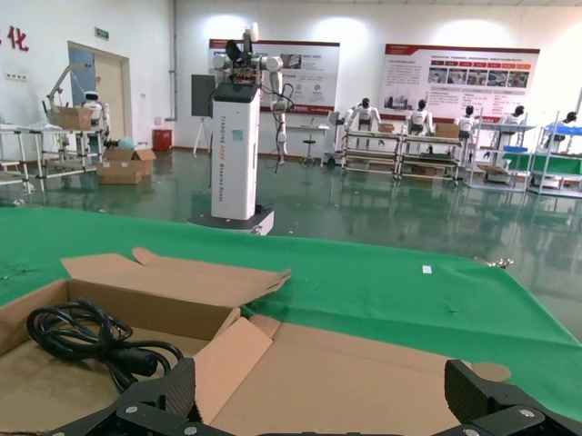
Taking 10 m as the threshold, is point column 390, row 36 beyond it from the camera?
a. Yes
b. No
b. No
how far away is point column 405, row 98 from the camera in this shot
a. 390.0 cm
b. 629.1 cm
b. 629.1 cm
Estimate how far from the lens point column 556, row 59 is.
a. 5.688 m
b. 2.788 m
a. 5.688 m
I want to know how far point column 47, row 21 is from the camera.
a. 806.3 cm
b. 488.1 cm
b. 488.1 cm
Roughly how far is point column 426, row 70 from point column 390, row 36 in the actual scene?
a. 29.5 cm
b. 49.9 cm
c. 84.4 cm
c. 84.4 cm
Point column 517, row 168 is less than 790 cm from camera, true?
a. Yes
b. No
a. Yes
